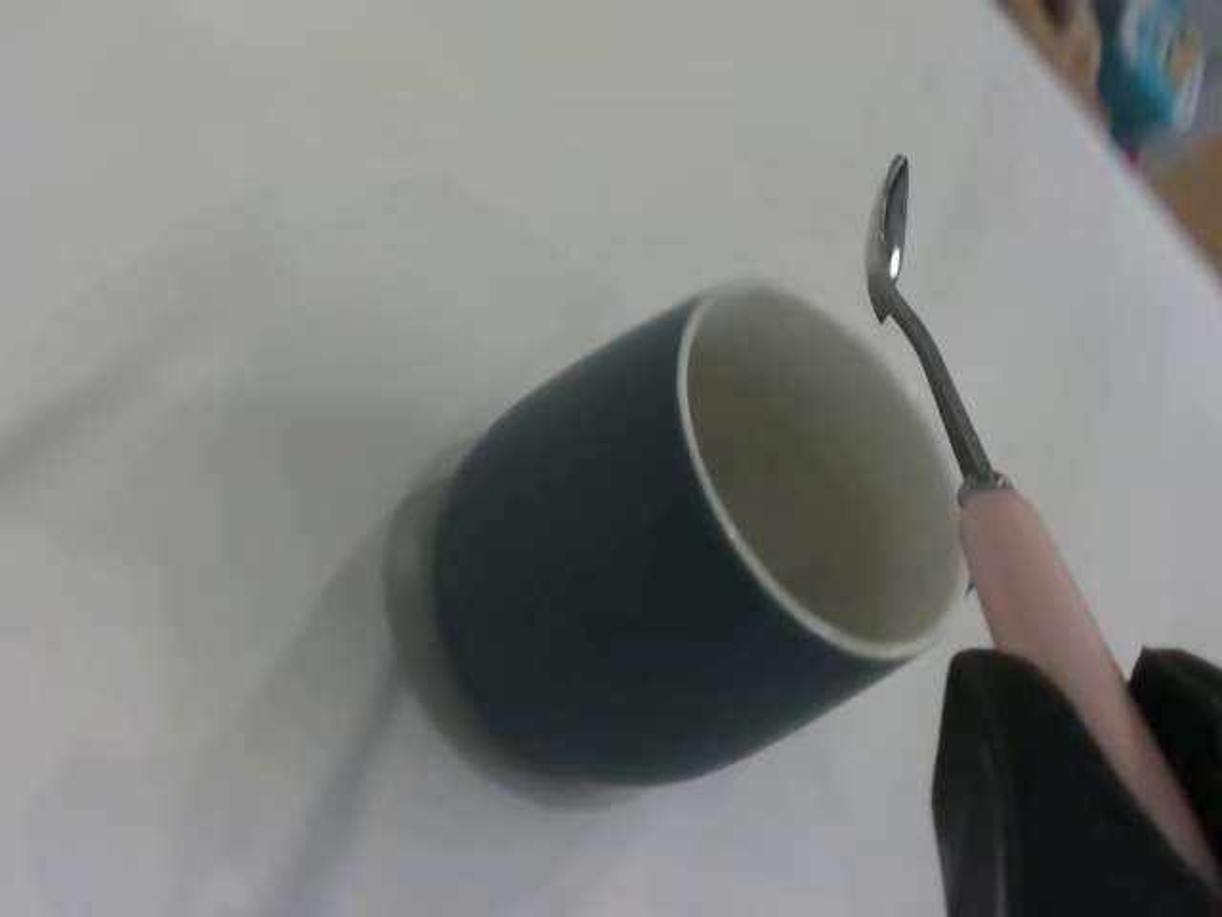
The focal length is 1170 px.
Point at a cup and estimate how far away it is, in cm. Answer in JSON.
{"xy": [697, 539], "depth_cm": 20.1}
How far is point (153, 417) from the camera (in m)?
0.236
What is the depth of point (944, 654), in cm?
37.3
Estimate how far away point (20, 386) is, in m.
0.222
